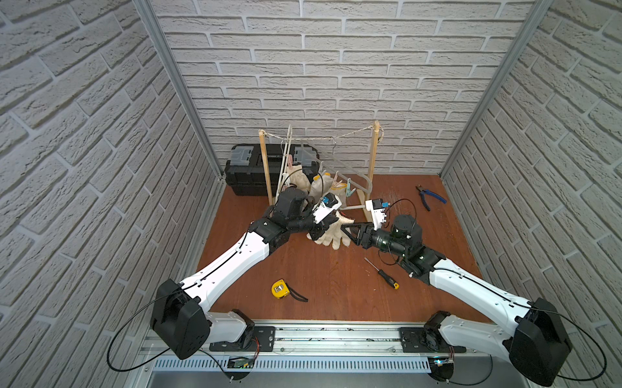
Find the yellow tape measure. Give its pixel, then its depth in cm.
(280, 288), 83.3 cm
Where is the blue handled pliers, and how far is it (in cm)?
(423, 192), 114.7 cm
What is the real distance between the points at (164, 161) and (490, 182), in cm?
122.7
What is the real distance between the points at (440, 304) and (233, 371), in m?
0.720
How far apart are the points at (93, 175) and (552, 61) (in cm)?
127.1
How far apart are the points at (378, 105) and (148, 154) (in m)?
0.864
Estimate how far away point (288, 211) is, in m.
0.585
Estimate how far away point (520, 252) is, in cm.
78.6
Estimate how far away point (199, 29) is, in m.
0.769
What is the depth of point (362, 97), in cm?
95.3
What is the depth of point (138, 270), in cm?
71.5
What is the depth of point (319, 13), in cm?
73.3
